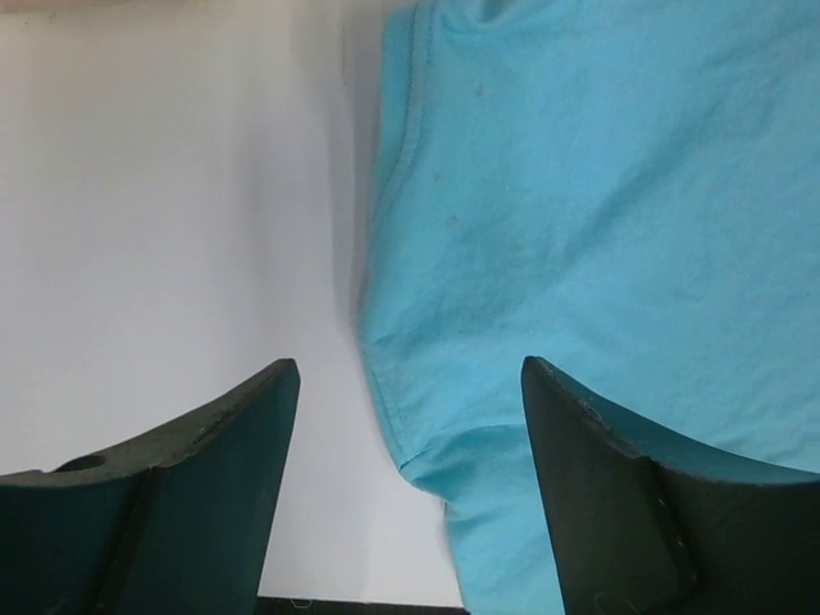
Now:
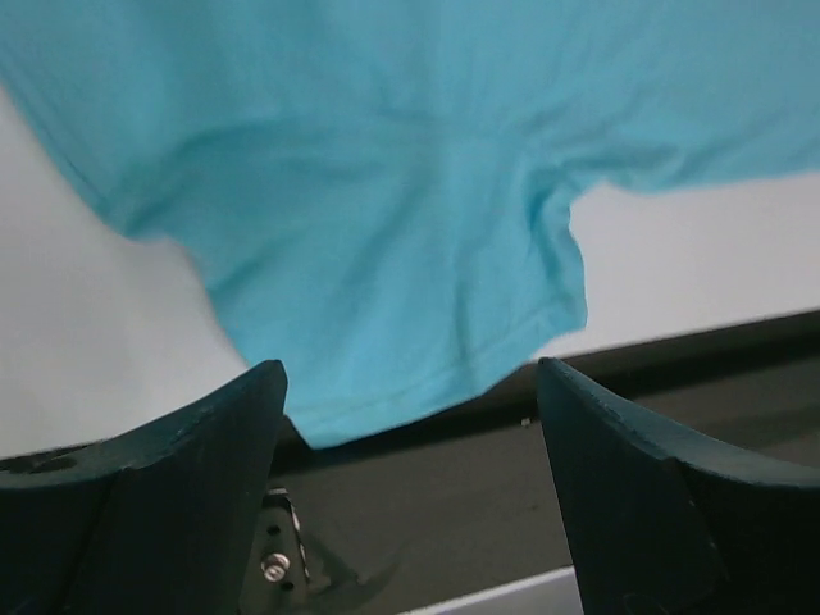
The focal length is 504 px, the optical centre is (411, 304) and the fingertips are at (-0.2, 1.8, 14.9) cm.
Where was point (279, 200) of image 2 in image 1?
[518, 479]
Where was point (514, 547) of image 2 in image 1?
out of view
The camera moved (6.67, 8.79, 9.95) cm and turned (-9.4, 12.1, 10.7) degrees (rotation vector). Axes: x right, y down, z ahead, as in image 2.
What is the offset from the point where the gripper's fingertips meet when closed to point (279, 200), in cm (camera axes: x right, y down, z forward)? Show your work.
Same point in image 1: (518, 479)
Lens distortion: small
With the camera's turn undone = (518, 479) rotated by (9.4, -12.1, -10.7) degrees = (429, 376)
Parallax in y = 376 - 200 = 176 px
Pixels from centre = 376 - 304 = 72 px
Depth = (focal length * move down - pixels from centre * move ahead) / parallax = (504 * 8.79 - 72 * 9.95) / 176 = (4430.16 - 716.4) / 176 = 3713.76 / 176 = 21.1 cm
Right of the camera = (x - centre x) * depth / focal length = (279 - 411) * 21.1 / 504 = -5.5 cm
Down from the camera = (y - centre y) * depth / focal length = (200 - 304) * 21.1 / 504 = -4.4 cm
From the fingertips = (right, down, depth) - fingertips = (-5.5, -4.4, 21.1) - (-0.2, 1.8, 14.9) = (-5.3, -6.2, 6.2) cm
Would the fingertips close on that exact spot? no
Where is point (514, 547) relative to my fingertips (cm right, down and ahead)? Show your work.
Same point in image 1: out of view, so can't triangulate
Estimated depth ~ 31.5 cm
Right of the camera ~ 6.5 cm
Down from the camera ~ 15.4 cm
From the fingertips = (right, down, depth) - fingertips = (6.5, 15.4, 31.5) - (-0.2, 1.8, 14.9) = (6.7, 13.6, 16.6) cm
Would the fingertips close on that exact spot? no
